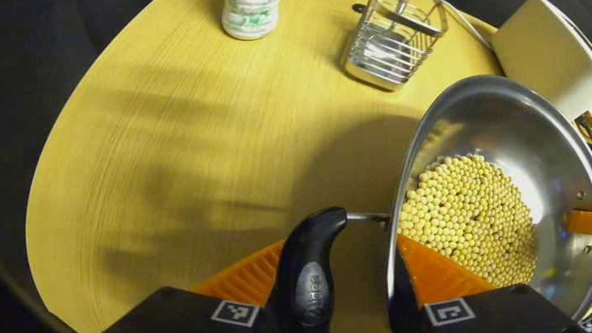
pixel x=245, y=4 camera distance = 0.207 m.
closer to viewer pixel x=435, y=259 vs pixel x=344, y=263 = Pixel x=435, y=259.
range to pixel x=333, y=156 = 0.225 m.
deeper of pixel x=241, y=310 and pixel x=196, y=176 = Pixel x=196, y=176.
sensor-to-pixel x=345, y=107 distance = 0.246 m.
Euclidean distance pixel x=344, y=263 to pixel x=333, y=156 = 0.100 m.
